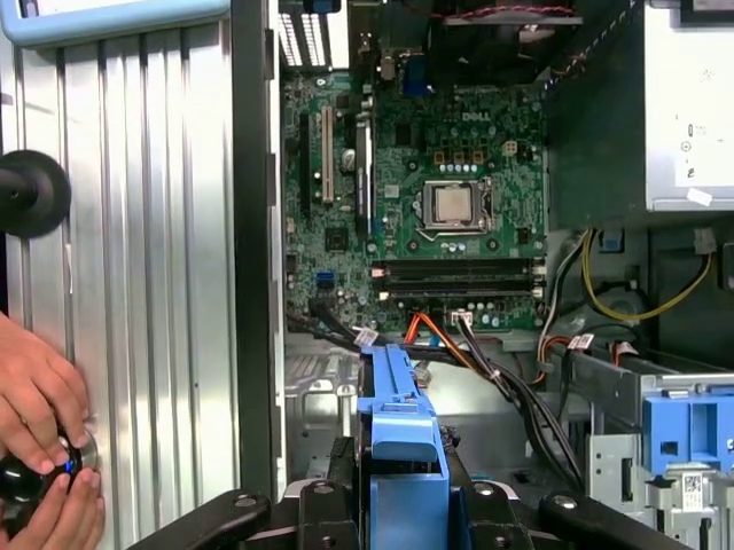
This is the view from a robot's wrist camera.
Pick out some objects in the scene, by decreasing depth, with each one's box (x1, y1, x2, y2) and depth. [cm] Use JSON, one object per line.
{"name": "ridged metal panel", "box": [0, 24, 239, 549], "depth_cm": 43.9}
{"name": "black round knob", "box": [0, 150, 71, 238], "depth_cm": 42.1}
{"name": "green computer motherboard", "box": [283, 73, 546, 332], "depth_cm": 42.1}
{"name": "blue plastic drive bracket", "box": [643, 388, 734, 476], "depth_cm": 28.0}
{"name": "blue plastic drive bracket", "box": [358, 345, 450, 550], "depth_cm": 12.0}

